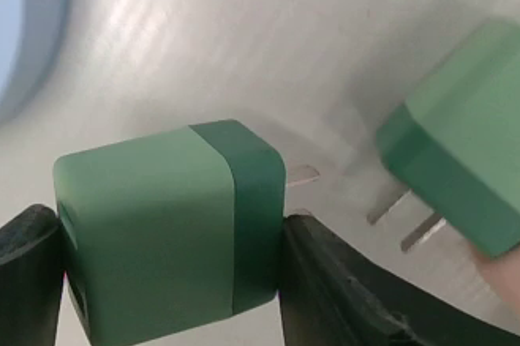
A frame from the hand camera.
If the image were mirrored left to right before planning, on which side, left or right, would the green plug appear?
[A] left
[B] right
[B]
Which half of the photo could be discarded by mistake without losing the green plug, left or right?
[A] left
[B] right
[B]
